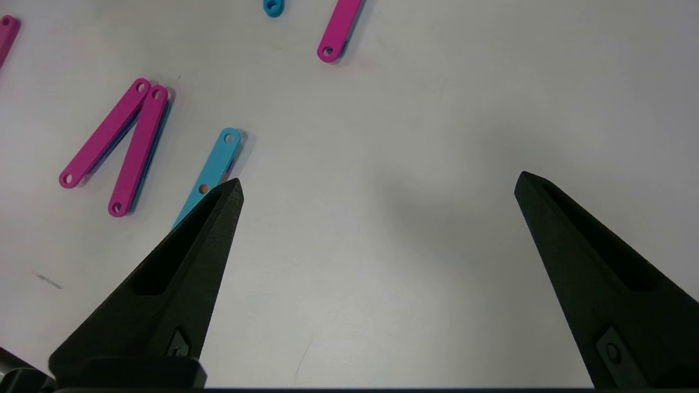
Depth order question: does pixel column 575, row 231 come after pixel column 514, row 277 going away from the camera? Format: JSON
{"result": false}
